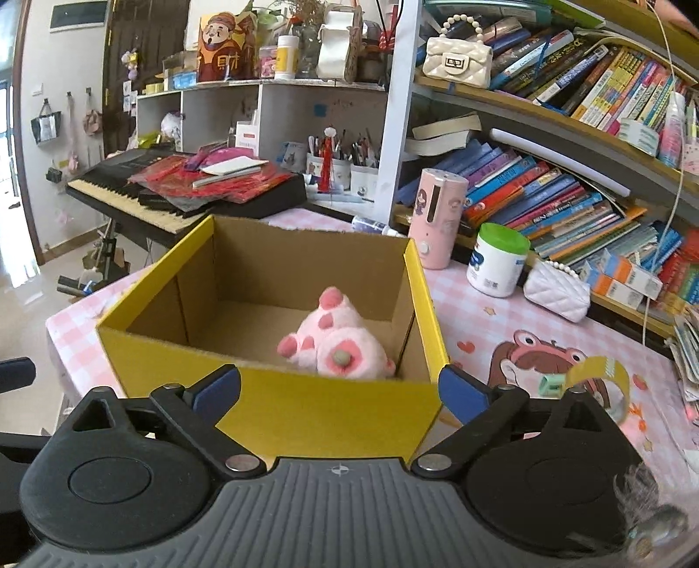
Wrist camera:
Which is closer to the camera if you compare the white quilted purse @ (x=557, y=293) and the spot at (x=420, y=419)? the spot at (x=420, y=419)
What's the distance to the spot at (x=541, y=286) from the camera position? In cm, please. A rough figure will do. 46 cm
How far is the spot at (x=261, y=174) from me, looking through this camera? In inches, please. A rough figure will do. 28 in
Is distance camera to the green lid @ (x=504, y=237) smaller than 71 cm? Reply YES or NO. YES
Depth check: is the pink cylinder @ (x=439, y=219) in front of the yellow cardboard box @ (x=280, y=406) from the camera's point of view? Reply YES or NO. NO
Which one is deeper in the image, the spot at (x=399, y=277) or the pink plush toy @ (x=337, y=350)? the spot at (x=399, y=277)
